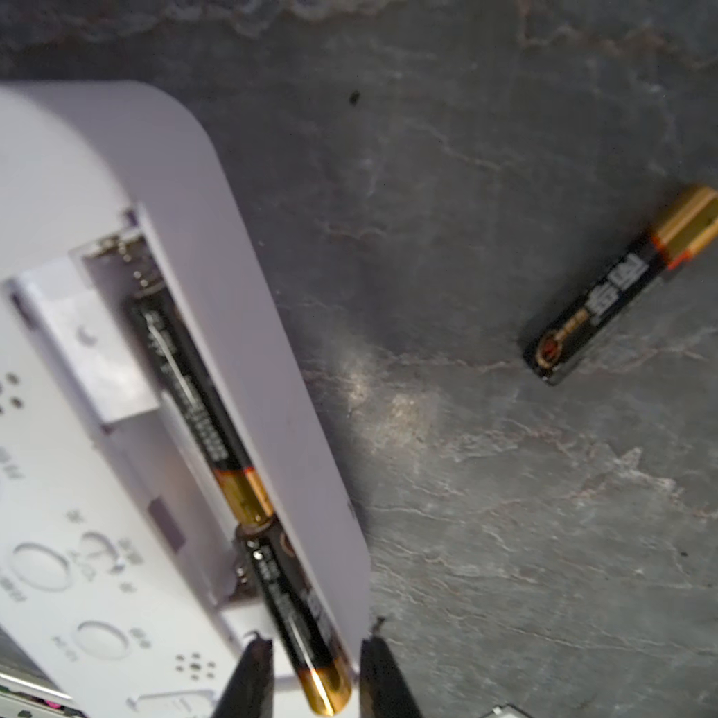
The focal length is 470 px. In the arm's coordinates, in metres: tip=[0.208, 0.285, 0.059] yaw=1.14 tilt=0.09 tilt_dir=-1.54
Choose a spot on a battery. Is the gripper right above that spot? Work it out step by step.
Battery: pixel (703, 212)
Spot straight below the gripper: (315, 653)
Error right in the image ≈ 0.068 m
Error up in the image ≈ 0.077 m
Image right, in the arm's axes = (cos(yaw), sin(yaw)) = (cos(1.14), sin(1.14)) = (0.418, 0.909)
Image up, in the arm's axes = (-sin(yaw), cos(yaw)) = (-0.909, 0.418)
Move = error right × image right + error up × image up = 0.068 × (0.418, 0.909) + 0.077 × (-0.909, 0.418) = (-0.042, 0.094) m
New position = tip + move = (0.208, 0.285) + (-0.042, 0.094) = (0.166, 0.379) m
Distance to move = √((-0.042)² + 0.094²) = 0.103 m
Lined up (within 0.02 m)? 0.103 ≥ 0.02, so no
